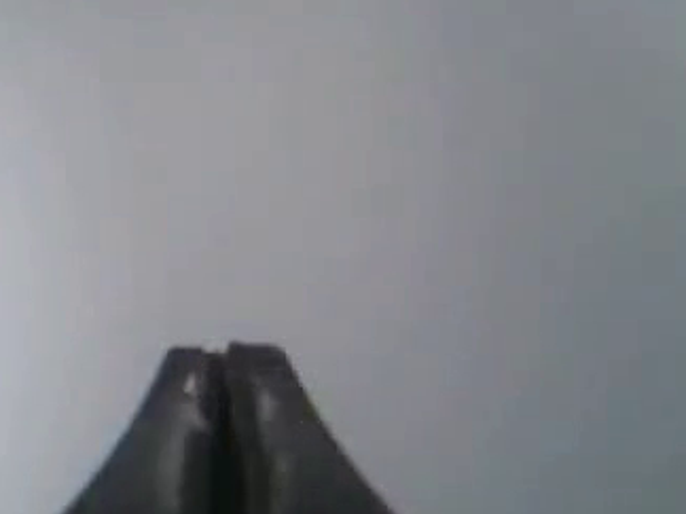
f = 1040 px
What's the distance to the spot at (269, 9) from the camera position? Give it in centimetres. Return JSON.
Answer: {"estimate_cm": 55.5}
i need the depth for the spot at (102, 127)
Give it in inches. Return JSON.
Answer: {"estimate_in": 20.6}
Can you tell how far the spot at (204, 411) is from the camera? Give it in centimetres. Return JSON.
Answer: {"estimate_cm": 9.9}
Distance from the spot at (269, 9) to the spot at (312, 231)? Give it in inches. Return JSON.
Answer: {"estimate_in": 5.1}
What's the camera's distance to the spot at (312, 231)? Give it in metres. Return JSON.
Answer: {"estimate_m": 0.519}
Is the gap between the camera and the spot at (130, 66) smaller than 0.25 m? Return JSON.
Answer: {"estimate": false}
